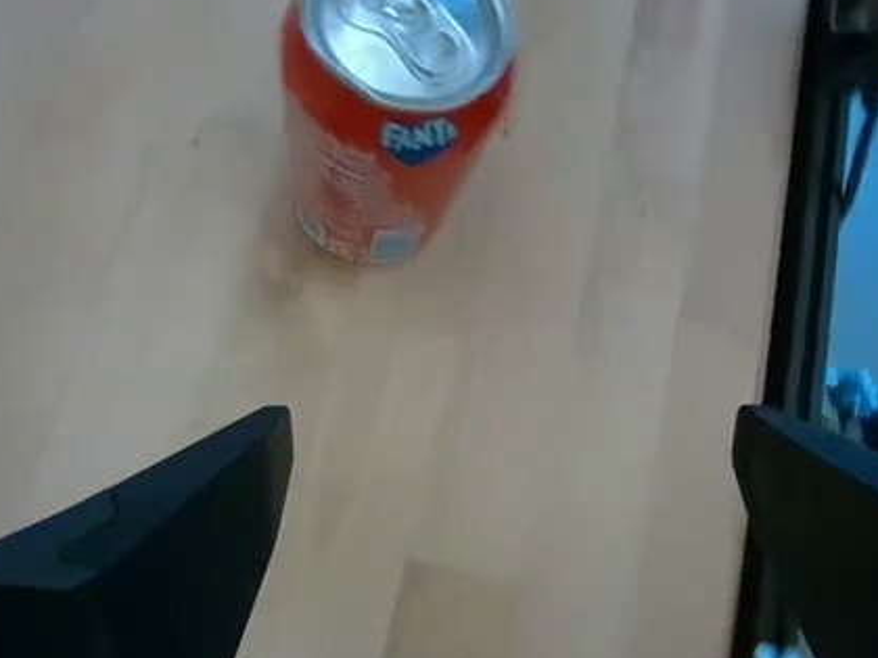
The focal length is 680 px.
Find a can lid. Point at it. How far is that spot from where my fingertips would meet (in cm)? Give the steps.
Where the fingertips would meet: pixel (506, 434), depth ≈ 11.0 cm
Can lid: pixel (406, 5), depth ≈ 17.2 cm
Forward = object depth - fingertip depth = 17.2 - 11.0 = 6.2 cm
Right of the fingertips ≈ -1.9 cm
Down from the fingertips ≈ -9.8 cm
Distance = √(forward² + right² + down²) = √(6.2² + (-1.9)² + (-9.8)²) = 11.8 cm
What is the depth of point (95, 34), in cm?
27.9
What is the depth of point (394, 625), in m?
0.259
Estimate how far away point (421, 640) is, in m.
0.260
